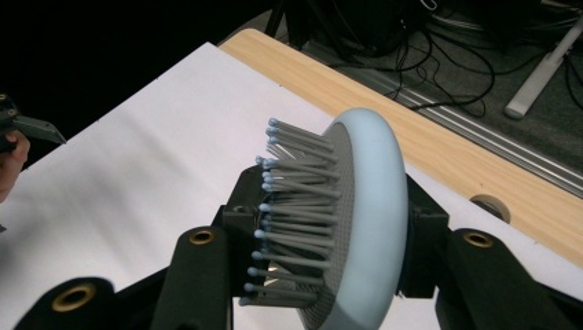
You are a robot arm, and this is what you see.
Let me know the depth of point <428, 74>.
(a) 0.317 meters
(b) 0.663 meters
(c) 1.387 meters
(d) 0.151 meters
c
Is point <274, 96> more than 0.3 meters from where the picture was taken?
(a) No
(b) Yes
b
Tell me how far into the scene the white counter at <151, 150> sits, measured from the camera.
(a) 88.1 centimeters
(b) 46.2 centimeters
b
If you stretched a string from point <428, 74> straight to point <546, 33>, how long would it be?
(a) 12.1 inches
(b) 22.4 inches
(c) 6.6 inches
b
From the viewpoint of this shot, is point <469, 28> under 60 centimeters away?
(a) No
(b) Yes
a
